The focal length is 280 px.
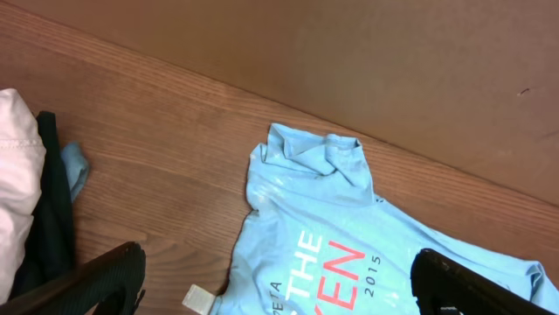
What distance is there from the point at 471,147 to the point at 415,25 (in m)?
0.26

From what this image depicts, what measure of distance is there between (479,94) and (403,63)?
103 millimetres

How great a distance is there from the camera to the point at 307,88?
0.42 m

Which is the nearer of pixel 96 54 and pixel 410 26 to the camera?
pixel 410 26

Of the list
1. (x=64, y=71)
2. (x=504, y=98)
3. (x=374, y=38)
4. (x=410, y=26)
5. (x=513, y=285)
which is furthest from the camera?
(x=513, y=285)

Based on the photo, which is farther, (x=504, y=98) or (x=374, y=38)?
(x=504, y=98)

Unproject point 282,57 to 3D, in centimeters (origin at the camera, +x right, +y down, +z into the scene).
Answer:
(0.2, -13.2, 37.1)

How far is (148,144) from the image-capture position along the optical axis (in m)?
0.41

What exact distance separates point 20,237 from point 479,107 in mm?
521

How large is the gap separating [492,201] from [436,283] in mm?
544

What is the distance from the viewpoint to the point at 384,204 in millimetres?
453

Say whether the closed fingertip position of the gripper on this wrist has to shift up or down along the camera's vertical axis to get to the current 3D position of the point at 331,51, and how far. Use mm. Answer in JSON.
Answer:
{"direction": "up", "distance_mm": 161}

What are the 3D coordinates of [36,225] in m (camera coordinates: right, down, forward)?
(-0.251, 0.069, 0.288)

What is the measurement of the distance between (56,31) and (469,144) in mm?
657

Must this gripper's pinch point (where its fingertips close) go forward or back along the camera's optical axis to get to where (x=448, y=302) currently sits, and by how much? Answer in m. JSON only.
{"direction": "back", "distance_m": 0.018}

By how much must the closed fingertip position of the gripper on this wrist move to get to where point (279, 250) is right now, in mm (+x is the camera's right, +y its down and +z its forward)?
(0, 97, 307)

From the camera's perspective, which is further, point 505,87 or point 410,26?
point 505,87

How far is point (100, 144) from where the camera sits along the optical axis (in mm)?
393

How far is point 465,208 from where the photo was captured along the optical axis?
19.31 inches

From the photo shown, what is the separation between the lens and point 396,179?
1.568ft

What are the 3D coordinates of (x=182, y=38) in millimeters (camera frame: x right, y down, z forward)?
(-134, -165, 387)

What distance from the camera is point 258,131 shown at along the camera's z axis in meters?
0.45

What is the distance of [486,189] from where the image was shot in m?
0.51

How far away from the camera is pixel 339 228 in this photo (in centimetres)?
43.0

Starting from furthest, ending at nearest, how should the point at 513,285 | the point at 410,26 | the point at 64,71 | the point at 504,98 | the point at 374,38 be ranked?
the point at 513,285
the point at 64,71
the point at 504,98
the point at 374,38
the point at 410,26

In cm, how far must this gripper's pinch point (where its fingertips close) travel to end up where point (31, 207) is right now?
29.5

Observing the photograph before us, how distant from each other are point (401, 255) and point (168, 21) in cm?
47.4
